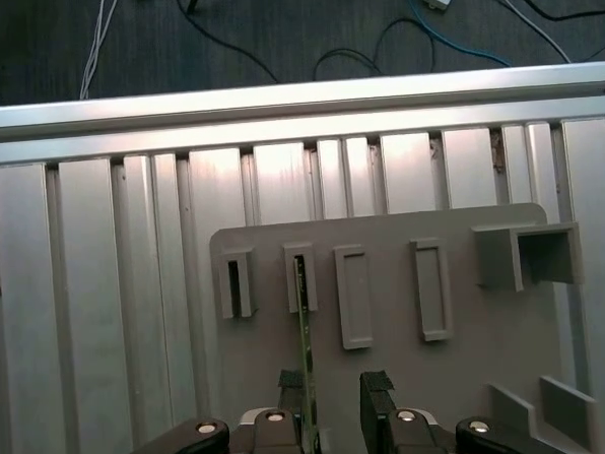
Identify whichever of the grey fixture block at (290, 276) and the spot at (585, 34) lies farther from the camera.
spot at (585, 34)
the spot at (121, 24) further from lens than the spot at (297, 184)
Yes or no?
yes
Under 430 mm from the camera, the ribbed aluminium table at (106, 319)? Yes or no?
yes
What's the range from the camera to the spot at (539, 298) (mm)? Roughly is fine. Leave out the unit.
244
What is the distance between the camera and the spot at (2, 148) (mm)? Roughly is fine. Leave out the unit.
246
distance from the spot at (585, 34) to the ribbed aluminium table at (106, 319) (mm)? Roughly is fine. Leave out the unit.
1444
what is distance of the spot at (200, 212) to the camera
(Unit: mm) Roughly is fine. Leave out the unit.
249
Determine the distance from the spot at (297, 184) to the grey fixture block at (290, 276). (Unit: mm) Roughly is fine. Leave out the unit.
60
